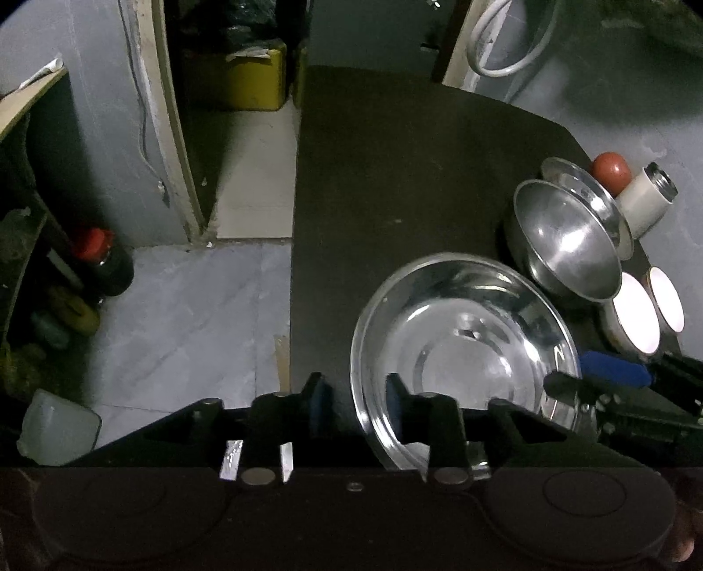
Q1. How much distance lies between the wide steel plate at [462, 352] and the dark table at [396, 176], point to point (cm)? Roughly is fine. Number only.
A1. 17

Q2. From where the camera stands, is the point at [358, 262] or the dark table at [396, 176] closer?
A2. point at [358, 262]

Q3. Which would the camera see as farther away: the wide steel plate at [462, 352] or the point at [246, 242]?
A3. point at [246, 242]

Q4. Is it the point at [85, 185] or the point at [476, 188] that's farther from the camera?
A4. point at [85, 185]

